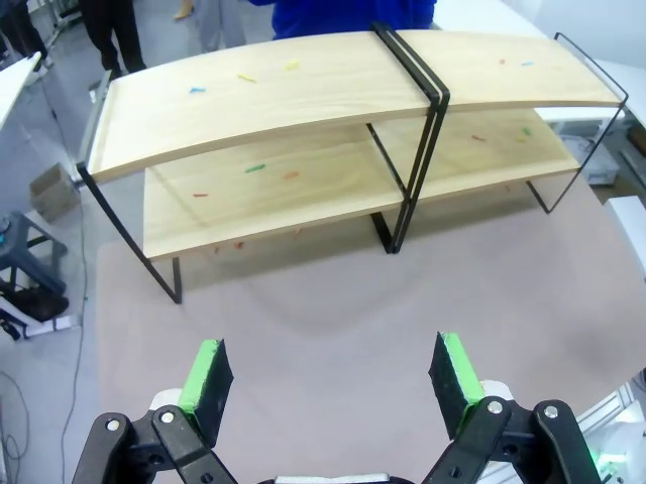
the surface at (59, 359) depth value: 133.4 centimeters
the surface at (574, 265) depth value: 67.6 centimeters
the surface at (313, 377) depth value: 56.8 centimeters
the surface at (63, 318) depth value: 142.7 centimeters
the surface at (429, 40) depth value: 46.9 centimeters
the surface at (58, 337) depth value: 138.6 centimeters
